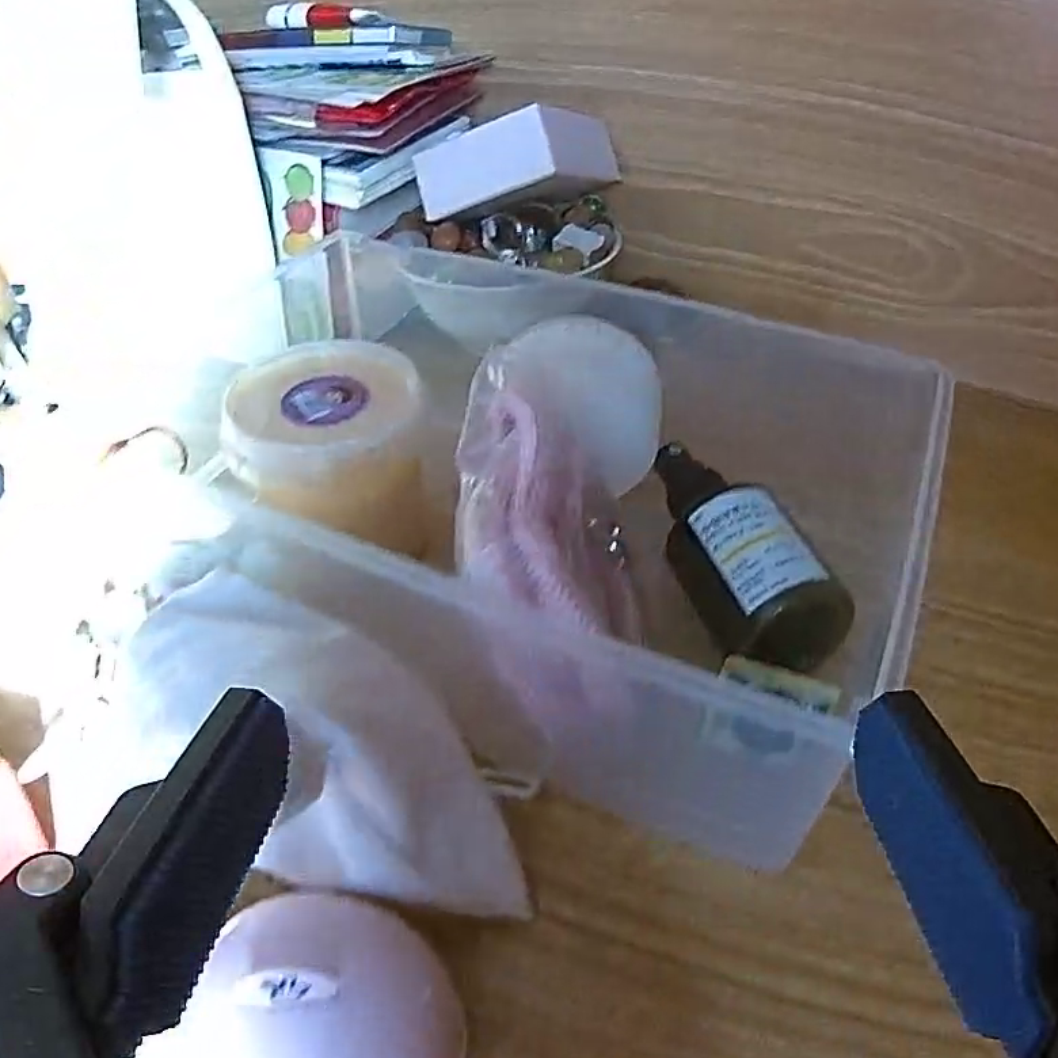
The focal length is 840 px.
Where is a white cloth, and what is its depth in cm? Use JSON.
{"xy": [365, 753], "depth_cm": 16.6}
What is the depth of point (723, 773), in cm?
17.8
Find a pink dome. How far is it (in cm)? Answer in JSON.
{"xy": [324, 1024], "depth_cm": 13.2}
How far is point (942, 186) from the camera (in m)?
0.340
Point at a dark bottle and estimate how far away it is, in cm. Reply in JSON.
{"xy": [758, 556], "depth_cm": 24.2}
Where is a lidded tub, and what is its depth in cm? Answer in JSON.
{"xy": [324, 441], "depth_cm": 24.3}
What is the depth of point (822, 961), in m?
0.181
